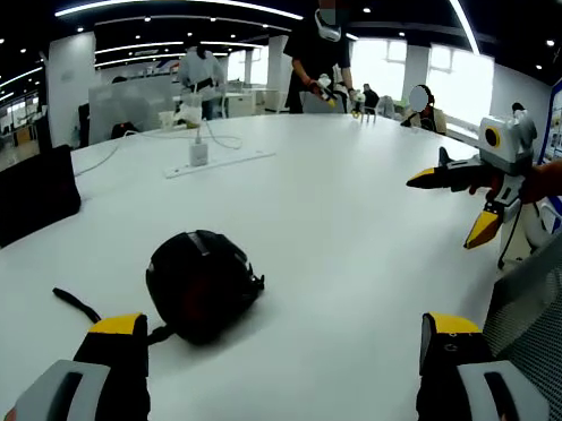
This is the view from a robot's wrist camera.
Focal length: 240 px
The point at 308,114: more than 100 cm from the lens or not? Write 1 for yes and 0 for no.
1
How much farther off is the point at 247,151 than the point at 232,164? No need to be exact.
10 cm
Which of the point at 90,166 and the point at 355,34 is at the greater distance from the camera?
The point at 355,34
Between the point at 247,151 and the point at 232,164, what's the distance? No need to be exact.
12 cm
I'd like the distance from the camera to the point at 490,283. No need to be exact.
24 cm
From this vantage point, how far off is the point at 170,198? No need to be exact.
41 cm
